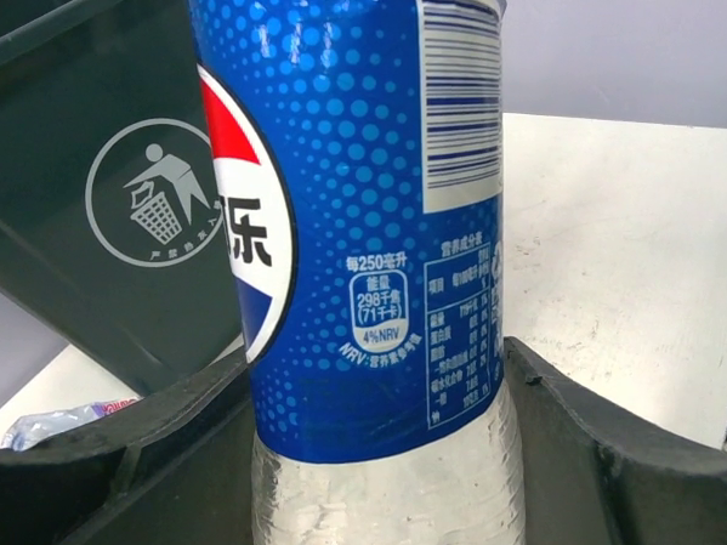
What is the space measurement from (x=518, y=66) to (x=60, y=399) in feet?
2.412

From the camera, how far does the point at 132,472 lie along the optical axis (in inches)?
2.80

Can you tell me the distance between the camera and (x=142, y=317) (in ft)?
1.636

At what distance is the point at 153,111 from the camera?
1.446 ft

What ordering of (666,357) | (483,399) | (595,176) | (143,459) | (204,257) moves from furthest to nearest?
(595,176), (204,257), (666,357), (483,399), (143,459)

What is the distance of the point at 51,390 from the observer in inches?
25.19

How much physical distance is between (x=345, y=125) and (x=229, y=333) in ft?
1.749

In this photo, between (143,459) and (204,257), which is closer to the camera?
(143,459)

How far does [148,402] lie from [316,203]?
47mm

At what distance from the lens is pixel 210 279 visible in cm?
54.1

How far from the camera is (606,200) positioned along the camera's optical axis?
565mm

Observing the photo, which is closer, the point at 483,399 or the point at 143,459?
the point at 143,459

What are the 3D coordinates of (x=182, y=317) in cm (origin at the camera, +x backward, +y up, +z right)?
(-53.3, -4.5, -17.6)

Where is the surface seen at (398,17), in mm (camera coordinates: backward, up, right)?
(-80, 38, 5)

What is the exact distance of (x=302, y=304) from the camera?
9.1 cm

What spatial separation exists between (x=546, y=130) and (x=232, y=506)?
687 millimetres

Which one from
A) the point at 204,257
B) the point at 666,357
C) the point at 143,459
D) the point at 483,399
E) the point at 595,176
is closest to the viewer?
the point at 143,459

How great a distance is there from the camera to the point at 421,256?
9.0cm

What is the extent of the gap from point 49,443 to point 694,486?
0.271 feet

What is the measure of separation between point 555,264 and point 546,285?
0.031 metres

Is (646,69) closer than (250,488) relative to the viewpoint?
No

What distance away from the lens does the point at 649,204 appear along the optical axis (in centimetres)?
54.0

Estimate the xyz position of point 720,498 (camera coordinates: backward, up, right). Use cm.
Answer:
(-4.2, -2.0, 3.1)
